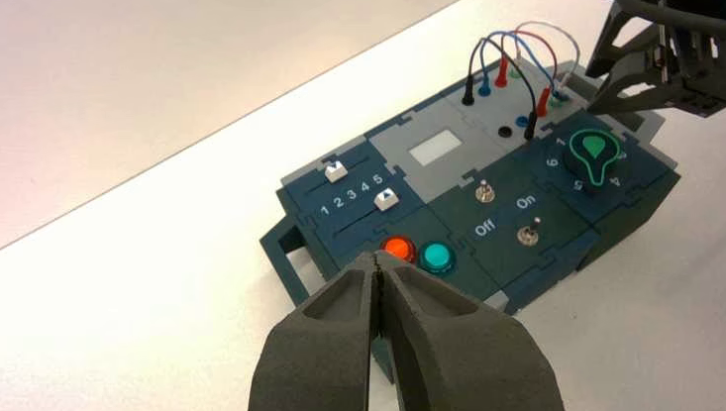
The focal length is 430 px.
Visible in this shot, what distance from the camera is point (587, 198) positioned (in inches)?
15.05

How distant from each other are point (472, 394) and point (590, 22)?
71.8 centimetres

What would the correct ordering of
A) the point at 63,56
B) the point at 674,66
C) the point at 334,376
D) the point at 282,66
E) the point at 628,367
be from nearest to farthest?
the point at 334,376 → the point at 674,66 → the point at 628,367 → the point at 63,56 → the point at 282,66

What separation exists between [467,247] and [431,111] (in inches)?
6.44

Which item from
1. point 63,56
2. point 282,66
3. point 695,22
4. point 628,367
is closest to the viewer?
point 695,22

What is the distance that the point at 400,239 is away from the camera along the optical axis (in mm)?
373

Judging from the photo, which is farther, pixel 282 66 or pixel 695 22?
pixel 282 66

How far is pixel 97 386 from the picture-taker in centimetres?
42.2

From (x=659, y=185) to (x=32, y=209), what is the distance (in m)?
0.679

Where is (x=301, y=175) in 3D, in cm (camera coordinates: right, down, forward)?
(-6.2, -3.0, 42.8)

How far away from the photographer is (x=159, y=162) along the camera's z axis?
572mm

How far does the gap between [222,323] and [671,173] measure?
17.78 inches

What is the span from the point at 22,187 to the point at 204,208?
20.8cm

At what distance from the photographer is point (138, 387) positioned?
1.372 ft

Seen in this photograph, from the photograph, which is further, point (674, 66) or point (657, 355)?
point (657, 355)

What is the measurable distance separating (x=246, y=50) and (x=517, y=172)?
0.360 meters

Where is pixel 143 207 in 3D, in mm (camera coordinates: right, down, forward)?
(-280, 2, 535)

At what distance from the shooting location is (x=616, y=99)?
0.349m

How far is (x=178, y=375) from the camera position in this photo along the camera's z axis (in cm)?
42.1

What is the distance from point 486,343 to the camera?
0.260 ft

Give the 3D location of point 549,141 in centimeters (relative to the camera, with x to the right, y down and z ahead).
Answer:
(18.1, -6.3, 42.2)

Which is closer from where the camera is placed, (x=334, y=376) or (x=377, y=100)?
(x=334, y=376)

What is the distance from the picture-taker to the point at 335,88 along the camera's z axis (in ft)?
2.018
